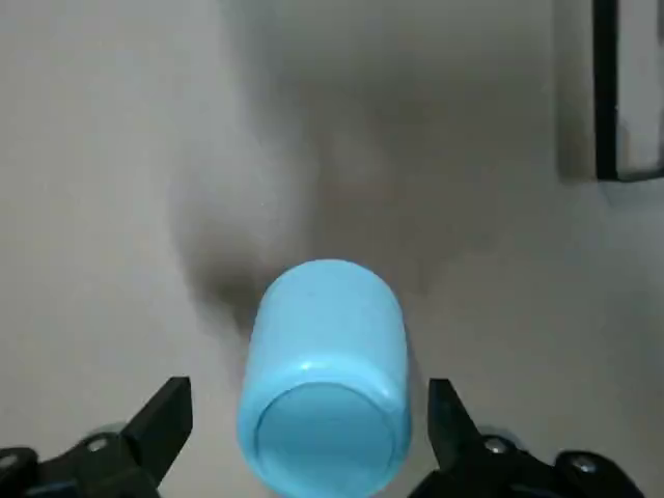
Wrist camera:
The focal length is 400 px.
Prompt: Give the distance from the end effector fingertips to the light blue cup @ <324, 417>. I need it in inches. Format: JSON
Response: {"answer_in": 1.4}

